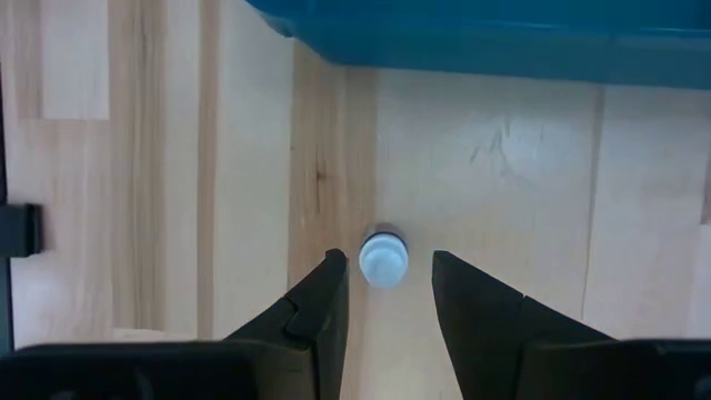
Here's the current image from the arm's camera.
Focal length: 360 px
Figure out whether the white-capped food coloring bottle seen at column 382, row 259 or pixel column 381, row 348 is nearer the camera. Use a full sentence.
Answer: The nearer one is the white-capped food coloring bottle seen at column 382, row 259.
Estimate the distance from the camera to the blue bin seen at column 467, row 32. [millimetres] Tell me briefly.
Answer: 91 millimeters from the camera.
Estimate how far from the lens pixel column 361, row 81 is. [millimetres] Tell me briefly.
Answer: Its depth is about 156 millimeters.
